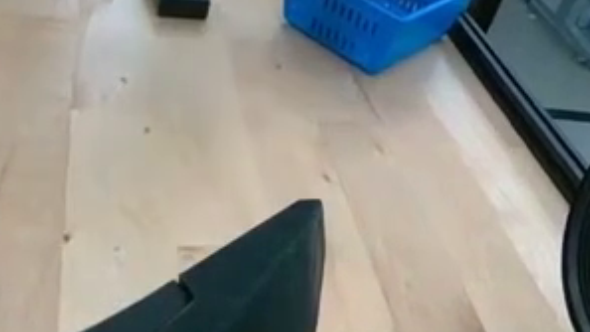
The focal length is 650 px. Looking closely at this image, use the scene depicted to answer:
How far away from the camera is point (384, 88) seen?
463mm

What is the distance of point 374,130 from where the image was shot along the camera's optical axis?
420 mm

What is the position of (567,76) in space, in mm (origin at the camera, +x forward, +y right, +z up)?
(2637, 1186, 387)

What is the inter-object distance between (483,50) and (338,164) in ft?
0.68

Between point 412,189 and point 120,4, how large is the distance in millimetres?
238

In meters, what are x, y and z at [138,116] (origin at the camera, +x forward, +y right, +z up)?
(0.372, -0.084, 0.028)

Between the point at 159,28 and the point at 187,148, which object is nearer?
the point at 187,148

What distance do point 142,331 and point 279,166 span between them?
30.4 centimetres

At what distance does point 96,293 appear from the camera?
0.925ft

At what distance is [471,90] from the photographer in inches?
19.60

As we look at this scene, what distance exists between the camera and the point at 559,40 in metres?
2.92

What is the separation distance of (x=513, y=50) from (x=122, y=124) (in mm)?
2601

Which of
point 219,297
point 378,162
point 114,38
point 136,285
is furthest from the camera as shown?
point 114,38

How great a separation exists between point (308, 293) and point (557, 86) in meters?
2.67

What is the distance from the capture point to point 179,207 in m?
0.33

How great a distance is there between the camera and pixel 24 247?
29.1 cm

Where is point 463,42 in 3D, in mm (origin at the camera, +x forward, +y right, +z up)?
(536, 147, 107)

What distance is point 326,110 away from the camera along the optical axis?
42.4 cm

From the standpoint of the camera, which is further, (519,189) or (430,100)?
(430,100)

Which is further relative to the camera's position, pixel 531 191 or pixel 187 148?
pixel 531 191

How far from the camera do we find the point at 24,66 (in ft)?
1.25

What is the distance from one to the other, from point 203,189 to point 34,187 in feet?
0.25

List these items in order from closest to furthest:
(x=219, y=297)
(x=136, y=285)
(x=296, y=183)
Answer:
(x=219, y=297) → (x=136, y=285) → (x=296, y=183)
